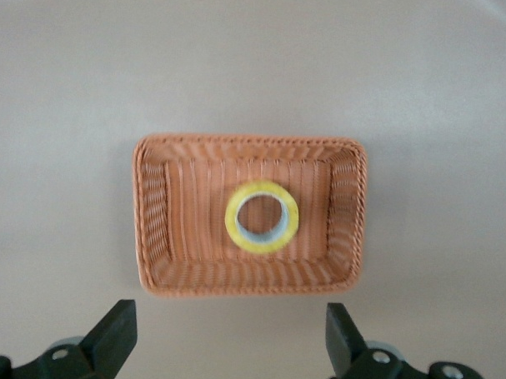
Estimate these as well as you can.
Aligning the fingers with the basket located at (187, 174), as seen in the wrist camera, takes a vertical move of 6.9cm up.
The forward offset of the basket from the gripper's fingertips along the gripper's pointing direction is 36.8cm.
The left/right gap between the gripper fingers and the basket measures 9.5cm left.
